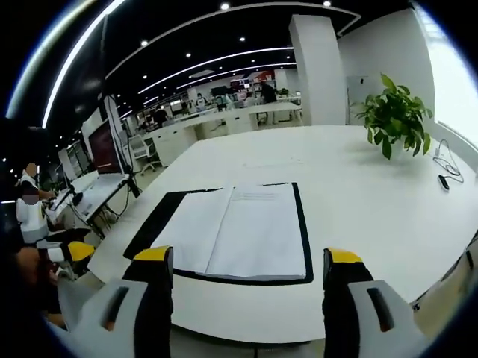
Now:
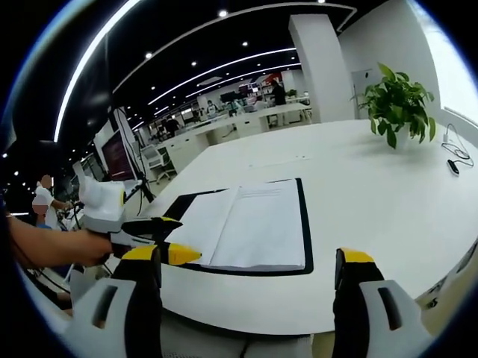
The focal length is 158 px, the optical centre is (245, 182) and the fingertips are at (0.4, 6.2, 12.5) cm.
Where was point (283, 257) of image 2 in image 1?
[283, 267]
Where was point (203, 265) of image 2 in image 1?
[198, 272]
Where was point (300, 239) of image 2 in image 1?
[300, 247]
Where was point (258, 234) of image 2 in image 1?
[256, 241]
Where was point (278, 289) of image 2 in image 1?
[280, 299]
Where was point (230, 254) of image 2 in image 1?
[228, 262]
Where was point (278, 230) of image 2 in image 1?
[277, 238]
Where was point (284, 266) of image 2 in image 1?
[285, 276]
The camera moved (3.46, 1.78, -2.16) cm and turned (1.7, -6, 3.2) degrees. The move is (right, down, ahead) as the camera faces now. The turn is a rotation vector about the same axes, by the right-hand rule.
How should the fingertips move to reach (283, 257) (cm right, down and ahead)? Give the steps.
Match in image 1: (283, 267)
Lens distortion: too large to triangulate
Estimated depth ≈ 25.7 cm
Right of the camera ≈ 6.8 cm
Down from the camera ≈ 13.5 cm
From the fingertips = (right, down, depth) - fingertips = (6.8, 13.5, 25.7) - (0.4, 6.2, 12.5) = (6.4, 7.3, 13.2) cm
Between the fingers? no
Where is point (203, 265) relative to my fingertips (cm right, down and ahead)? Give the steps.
Match in image 1: (198, 272)
Lens distortion: noticeable, but triangulation still works here
With the camera's turn undone = (198, 272) rotated by (-1.7, 6, -3.2) degrees = (220, 278)
Parallax in x = 220 - 203 = 17 px
Pixels from centre = 220 - 245 = -25 px
Depth = (focal length * move right - pixels from centre * move ahead) / parallax = (158 * 3.46 - (-25) * (-2.16)) / 17 = (546.68 - 54) / 17 = 492.68 / 17 = 29.0 cm
Right of the camera ≈ -8.7 cm
Down from the camera ≈ 17.2 cm
From the fingertips = (right, down, depth) - fingertips = (-8.7, 17.2, 29.0) - (0.4, 6.2, 12.5) = (-9.1, 11.0, 16.5) cm
Between the fingers? no
